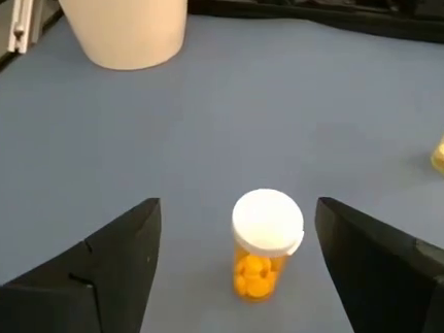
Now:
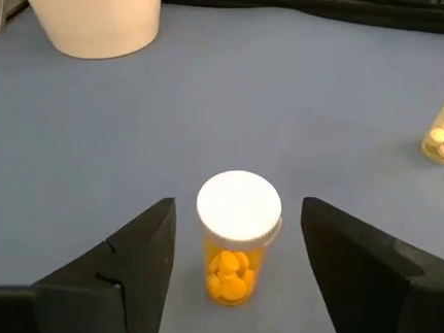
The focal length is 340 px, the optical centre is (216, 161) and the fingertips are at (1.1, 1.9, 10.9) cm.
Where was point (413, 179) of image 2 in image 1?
[423, 191]
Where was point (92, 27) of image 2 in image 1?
[123, 40]
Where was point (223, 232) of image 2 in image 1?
[251, 241]
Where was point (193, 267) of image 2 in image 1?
[221, 268]
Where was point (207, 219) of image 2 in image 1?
[239, 228]
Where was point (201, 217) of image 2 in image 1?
[235, 226]
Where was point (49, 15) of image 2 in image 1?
[83, 26]
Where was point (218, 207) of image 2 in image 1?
[248, 219]
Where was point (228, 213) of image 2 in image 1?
[256, 224]
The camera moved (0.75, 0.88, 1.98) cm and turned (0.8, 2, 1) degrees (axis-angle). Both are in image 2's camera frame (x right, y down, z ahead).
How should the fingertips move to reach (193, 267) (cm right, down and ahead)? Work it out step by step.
In image 1: (221, 268)
Lens distortion: small
With the camera's turn undone = (221, 268) rotated by (-0.8, -2, -1) degrees = (211, 273)
Disparity in x = 211 − 193 = 18 px
Pixels from centre = 211 − 216 = -5 px
Depth = (focal length × move right − pixels from centre × move ahead) / disparity = (340 × 0.75 − (-5) × 1.98) / 18 = (255 − (-9.9)) / 18 = 264.9 / 18 = 14.7 cm
Right of the camera = (x − centre x) × depth / focal length = (193 − 216) × 14.7 / 340 = -1.0 cm
Down from the camera = (y − centre y) × depth / focal length = (267 − 161) × 14.7 / 340 = 4.6 cm
Offset = (right, down, depth) − fingertips = (-1.0, 4.6, 14.7) − (1.1, 1.9, 10.9) = (-2.1, 2.7, 3.8) cm
Between the fingers? no
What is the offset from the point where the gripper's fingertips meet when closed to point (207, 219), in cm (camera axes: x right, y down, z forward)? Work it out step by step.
In image 1: (239, 228)
Lens distortion: small
With the camera's turn undone = (239, 228) rotated by (-0.8, -2, -1) degrees = (228, 233)
Disparity in x = 228 − 207 = 21 px
Pixels from centre = 228 − 216 = 12 px
Depth = (focal length × move right − pixels from centre × move ahead) / disparity = (340 × 0.75 − 12 × 1.98) / 21 = (255 − 23.76) / 21 = 231.24 / 21 = 11.0 cm
Right of the camera = (x − centre x) × depth / focal length = (207 − 216) × 11.0 / 340 = -0.3 cm
Down from the camera = (y − centre y) × depth / focal length = (219 − 161) × 11.0 / 340 = 1.9 cm
Offset = (right, down, depth) − fingertips = (-0.3, 1.9, 11.0) − (1.1, 1.9, 10.9) = (-1.4, 0.0, 0.1) cm
Between the fingers? yes
